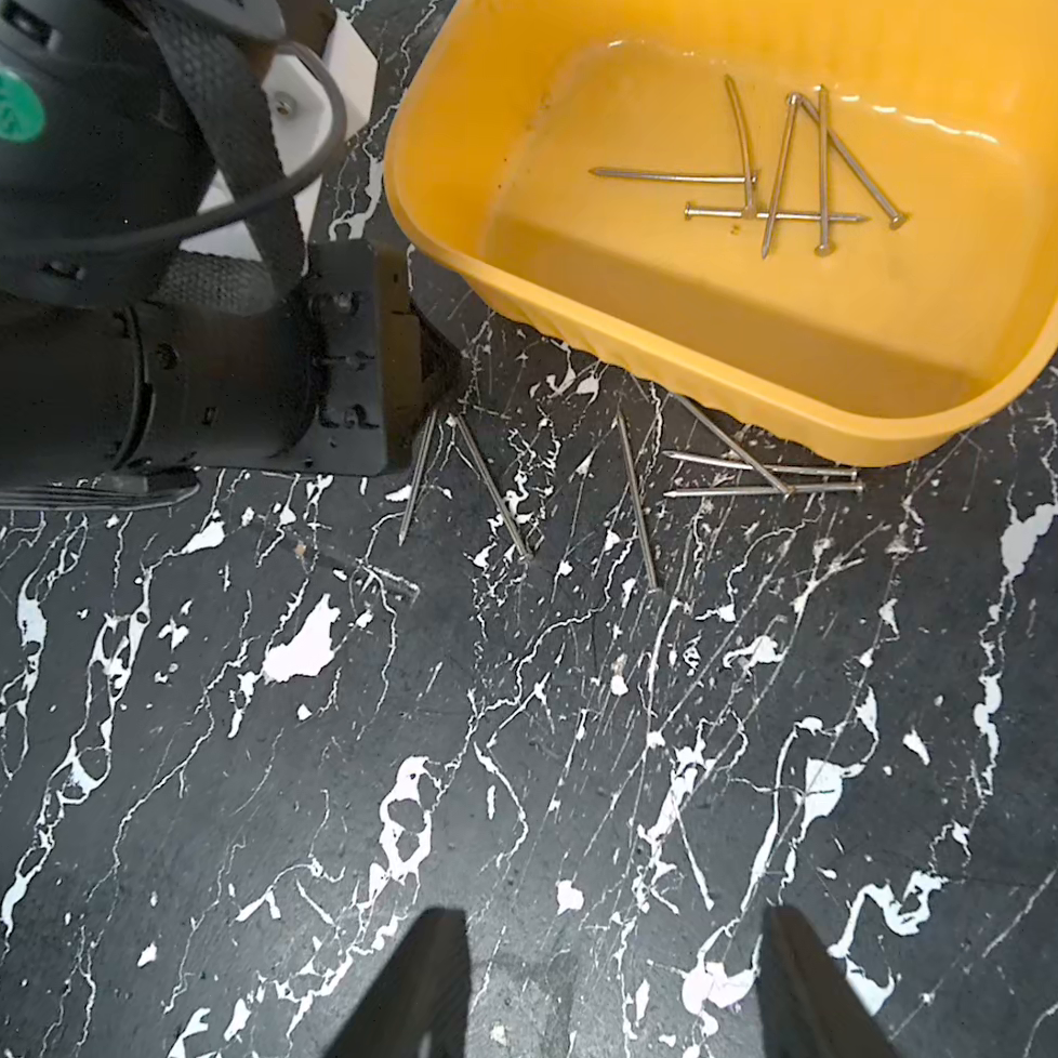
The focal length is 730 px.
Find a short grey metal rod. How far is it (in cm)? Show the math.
Pixel: (458, 422)
Edge pixels: (452, 412), (529, 560)
Span in the image = sqrt((529 - 452)^2 + (560 - 412)^2) = 167 px
Real span: about 7.4 cm
Distance = focal length * real span / span in the image = 730 * 7.4 / 167 = 32.3 cm
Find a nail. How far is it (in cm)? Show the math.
Pixel: (616, 413)
Edge pixels: (619, 411), (655, 590)
Span in the image = sqrt((655 - 619)^2 + (590 - 411)^2) = 183 px
Real span: about 7.2 cm
Distance = focal length * real span / span in the image = 730 * 7.2 / 183 = 28.7 cm
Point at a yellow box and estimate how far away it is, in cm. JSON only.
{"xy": [983, 62], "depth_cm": 26.8}
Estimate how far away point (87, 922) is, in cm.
30.8
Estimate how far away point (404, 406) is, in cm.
23.9
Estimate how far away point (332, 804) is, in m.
0.295
